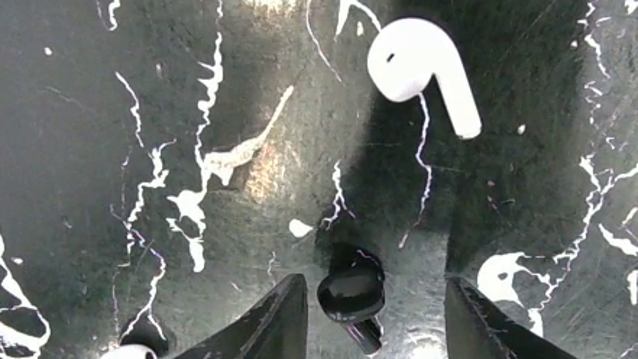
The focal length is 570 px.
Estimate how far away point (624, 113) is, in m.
0.129
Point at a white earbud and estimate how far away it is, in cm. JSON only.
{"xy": [413, 51], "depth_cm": 11.7}
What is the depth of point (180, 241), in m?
0.162
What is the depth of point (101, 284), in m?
0.174
